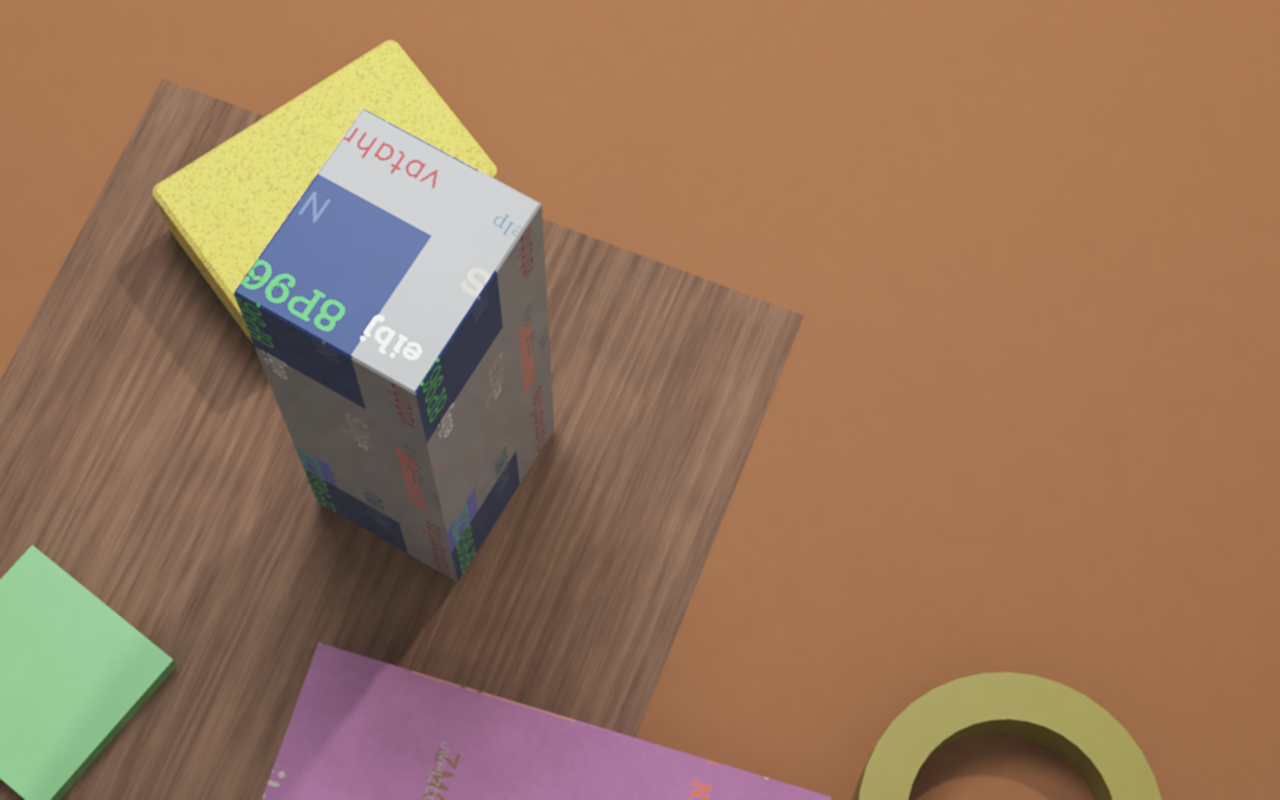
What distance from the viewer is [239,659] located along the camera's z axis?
0.82m

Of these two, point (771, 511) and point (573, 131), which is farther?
point (573, 131)

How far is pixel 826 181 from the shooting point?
89.1 cm

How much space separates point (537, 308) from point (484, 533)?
0.448 ft

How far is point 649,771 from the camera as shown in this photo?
78.8 cm

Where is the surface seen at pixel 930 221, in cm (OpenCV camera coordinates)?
(11.9, -7.3, 88.5)

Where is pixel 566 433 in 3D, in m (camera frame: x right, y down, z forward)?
(-0.029, 0.013, 0.850)

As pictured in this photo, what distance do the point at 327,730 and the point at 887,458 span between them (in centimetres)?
24.0

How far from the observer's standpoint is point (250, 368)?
33.75 inches

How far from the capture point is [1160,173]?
895 mm

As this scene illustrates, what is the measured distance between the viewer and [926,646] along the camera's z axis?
824mm

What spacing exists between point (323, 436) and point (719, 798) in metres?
0.20

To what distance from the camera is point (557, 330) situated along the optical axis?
86.5cm

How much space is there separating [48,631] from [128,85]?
0.772 feet

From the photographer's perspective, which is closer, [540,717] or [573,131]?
[540,717]

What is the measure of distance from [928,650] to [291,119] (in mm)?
322

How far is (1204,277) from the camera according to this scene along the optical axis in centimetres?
87.9

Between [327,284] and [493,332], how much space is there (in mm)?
61

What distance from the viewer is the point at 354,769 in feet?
2.58

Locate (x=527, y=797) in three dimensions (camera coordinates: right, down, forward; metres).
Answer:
(-0.041, 0.144, 0.784)
